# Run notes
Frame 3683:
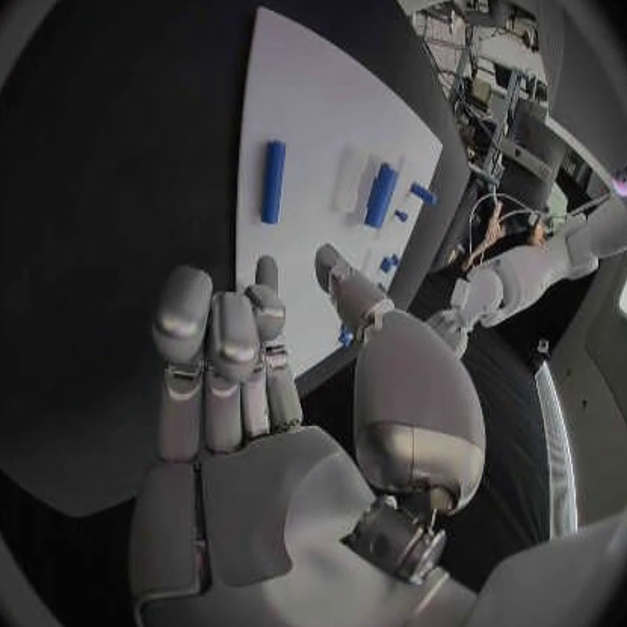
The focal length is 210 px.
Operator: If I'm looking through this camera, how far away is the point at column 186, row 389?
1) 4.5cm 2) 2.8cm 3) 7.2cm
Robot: 3)
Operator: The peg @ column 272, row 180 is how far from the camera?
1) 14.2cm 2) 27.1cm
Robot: 1)
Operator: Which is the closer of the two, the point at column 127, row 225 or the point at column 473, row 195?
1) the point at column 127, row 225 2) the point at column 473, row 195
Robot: 1)
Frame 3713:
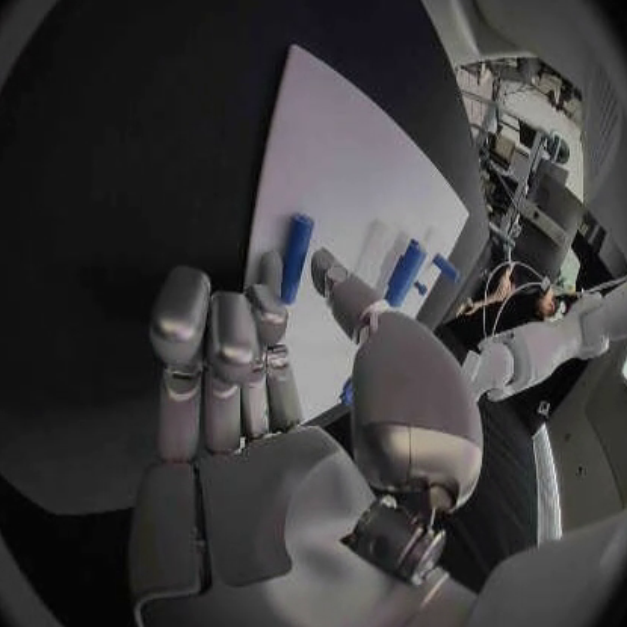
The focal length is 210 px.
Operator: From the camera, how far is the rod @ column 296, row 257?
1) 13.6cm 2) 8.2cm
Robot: 1)
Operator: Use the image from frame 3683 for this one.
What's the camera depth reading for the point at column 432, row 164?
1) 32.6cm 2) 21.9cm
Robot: 1)
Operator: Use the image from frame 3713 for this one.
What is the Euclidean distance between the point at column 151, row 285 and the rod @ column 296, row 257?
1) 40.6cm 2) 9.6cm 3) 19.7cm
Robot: 2)
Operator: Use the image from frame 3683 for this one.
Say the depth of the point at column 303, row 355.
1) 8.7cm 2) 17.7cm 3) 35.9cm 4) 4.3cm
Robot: 3)
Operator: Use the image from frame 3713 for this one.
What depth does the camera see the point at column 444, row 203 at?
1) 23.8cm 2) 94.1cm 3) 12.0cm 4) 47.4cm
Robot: 1)
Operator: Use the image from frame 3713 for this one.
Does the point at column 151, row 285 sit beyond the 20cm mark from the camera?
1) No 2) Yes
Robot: 1)
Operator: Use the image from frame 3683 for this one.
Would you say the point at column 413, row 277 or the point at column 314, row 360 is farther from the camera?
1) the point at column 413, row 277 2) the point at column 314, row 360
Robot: 1)
